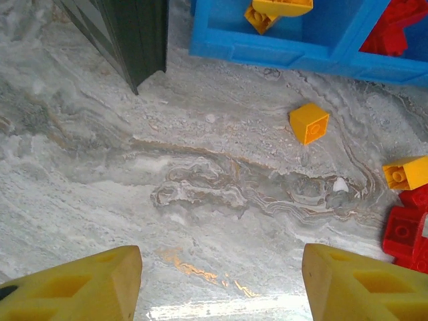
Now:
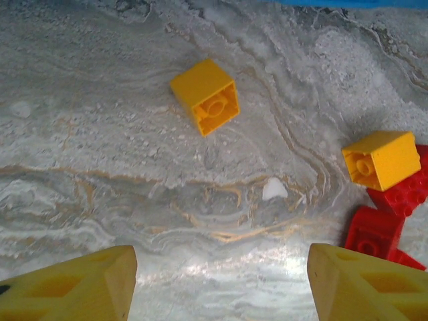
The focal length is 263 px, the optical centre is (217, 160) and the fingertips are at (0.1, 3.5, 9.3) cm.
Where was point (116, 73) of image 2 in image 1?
[260, 105]
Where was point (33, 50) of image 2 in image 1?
[221, 89]
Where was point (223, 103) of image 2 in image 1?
[319, 127]
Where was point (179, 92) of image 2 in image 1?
[298, 118]
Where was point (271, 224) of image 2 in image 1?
[338, 208]
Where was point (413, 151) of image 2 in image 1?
out of view
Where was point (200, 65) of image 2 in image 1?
[308, 105]
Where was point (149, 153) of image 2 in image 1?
[271, 152]
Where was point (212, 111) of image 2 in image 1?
[313, 130]
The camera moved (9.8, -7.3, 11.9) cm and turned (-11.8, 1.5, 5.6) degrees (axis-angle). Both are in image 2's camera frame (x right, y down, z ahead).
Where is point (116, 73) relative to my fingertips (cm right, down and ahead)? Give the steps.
In image 1: (260, 105)
Lens distortion: small
With the camera's turn undone = (260, 105) rotated by (11.8, -1.5, -5.6) degrees = (247, 41)
Disparity in x = 247 - 116 = 131 px
Pixels from centre = 247 - 217 = 30 px
Depth = (focal length * move right - pixels from centre * move ahead) / disparity = (263 * 9.8 - 30 * 11.9) / 131 = (2577.4 - 357) / 131 = 2220.4 / 131 = 16.9 cm
Right of the camera = (x - centre x) * depth / focal length = (116 - 217) * 16.9 / 263 = -6.5 cm
Down from the camera = (y - centre y) * depth / focal length = (73 - 160) * 16.9 / 263 = -5.6 cm
Offset = (right, down, depth) - fingertips = (-6.5, -5.6, 16.9) - (0.1, 3.5, 9.3) = (-6.6, -9.1, 7.6) cm
Would the fingertips close on that exact spot? no
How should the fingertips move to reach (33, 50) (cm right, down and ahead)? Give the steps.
In image 1: (221, 89)
Lens distortion: small
With the camera's turn undone = (221, 89) rotated by (11.8, -1.5, -5.6) degrees = (204, 27)
Disparity in x = 204 - 33 = 171 px
Pixels from centre = 204 - 217 = -13 px
Depth = (focal length * move right - pixels from centre * move ahead) / disparity = (263 * 9.8 - (-13) * 11.9) / 171 = (2577.4 - (-154.7)) / 171 = 2732.1 / 171 = 16.0 cm
Right of the camera ~ -11.4 cm
Down from the camera ~ -6.8 cm
Offset = (right, down, depth) - fingertips = (-11.4, -6.8, 16.0) - (0.1, 3.5, 9.3) = (-11.5, -10.3, 6.7) cm
Would the fingertips close on that exact spot? no
